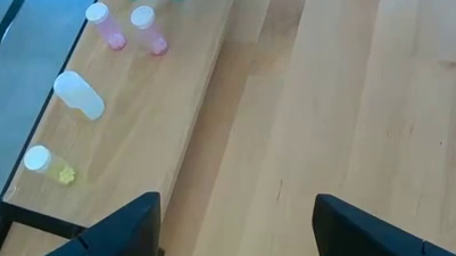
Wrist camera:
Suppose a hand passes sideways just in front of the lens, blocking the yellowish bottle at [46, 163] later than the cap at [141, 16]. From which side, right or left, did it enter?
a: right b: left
a
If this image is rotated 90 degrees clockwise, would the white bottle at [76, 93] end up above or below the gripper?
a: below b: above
b
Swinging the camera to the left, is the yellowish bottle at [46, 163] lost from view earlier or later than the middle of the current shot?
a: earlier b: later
b
